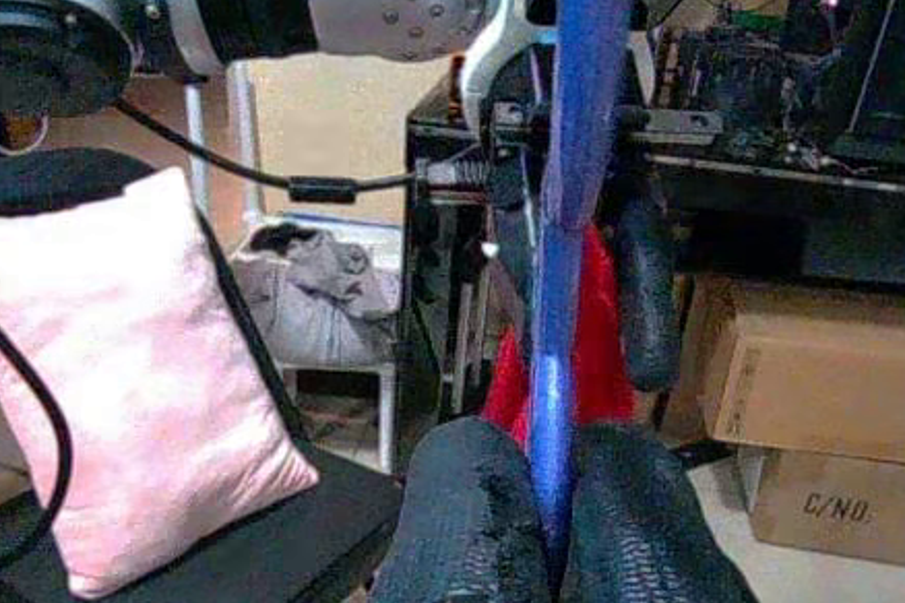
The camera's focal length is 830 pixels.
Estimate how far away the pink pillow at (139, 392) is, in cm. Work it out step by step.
Real size ≈ 35.0 cm
Endpoints: (69, 211), (197, 540)
Size in pixels = √((197 − 69)² + (540 − 211)²) = 353 px
Depth = focal length × real size ÷ size in pixels = 830 × 35.0 ÷ 353 = 82.3 cm
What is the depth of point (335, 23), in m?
0.307
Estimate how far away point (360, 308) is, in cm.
137.6
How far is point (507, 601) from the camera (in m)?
0.063
